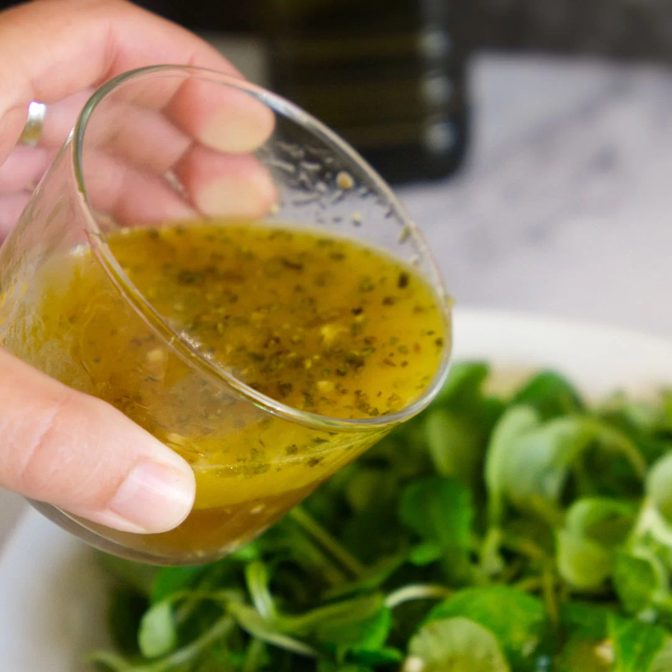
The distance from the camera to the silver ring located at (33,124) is 0.236 metres.
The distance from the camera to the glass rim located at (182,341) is 0.178 metres.
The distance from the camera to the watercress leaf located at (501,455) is 0.286 metres.
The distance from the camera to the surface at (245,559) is 0.264 metres.
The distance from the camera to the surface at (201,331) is 0.211 metres.
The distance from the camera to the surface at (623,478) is 0.300 metres.
